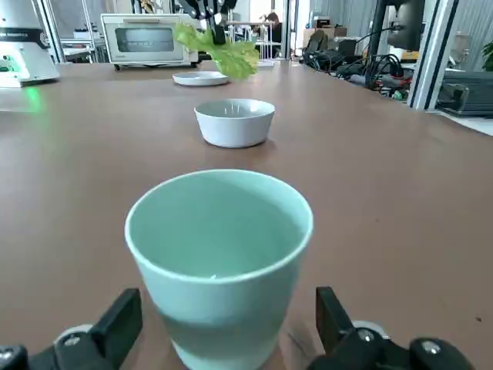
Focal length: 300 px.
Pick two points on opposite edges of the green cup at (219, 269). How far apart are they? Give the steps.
Real size: about 6.0 cm
Edge pixels: (139, 269), (298, 269)
Apparent size = 298 - 139 = 159 px
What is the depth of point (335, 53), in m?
1.30
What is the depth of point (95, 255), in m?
0.22
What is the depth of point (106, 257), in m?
0.22
